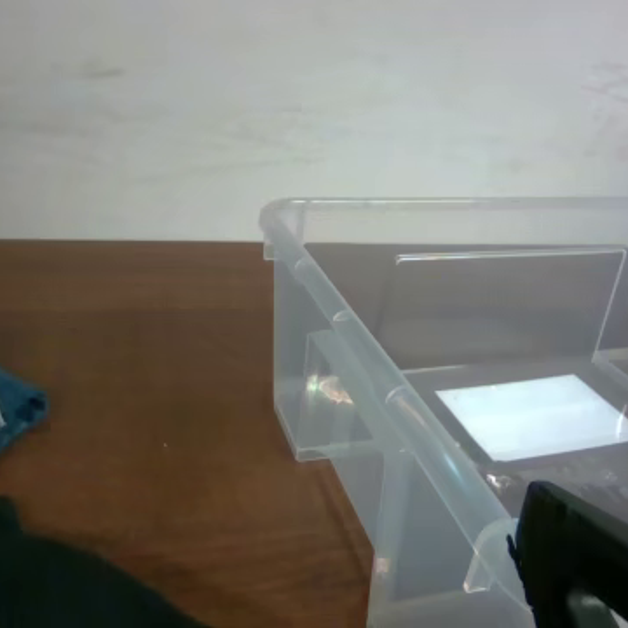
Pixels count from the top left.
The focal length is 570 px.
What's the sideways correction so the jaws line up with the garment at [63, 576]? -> Left 85 millimeters.
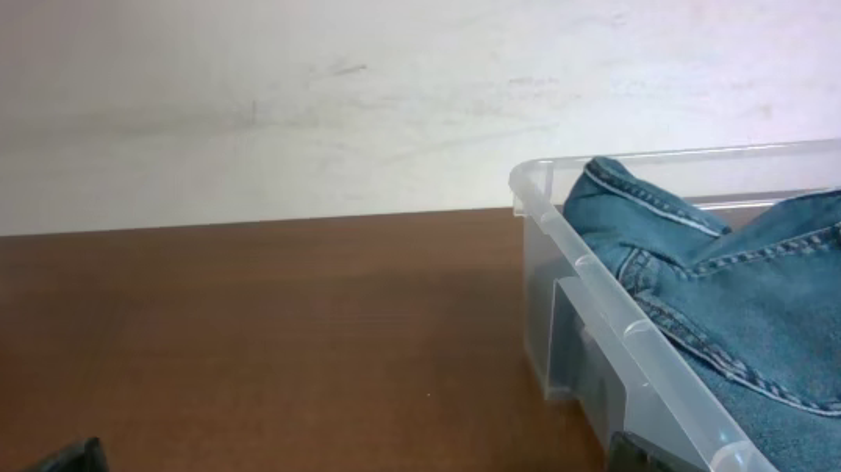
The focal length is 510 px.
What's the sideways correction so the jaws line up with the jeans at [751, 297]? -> Right 202 millimeters.
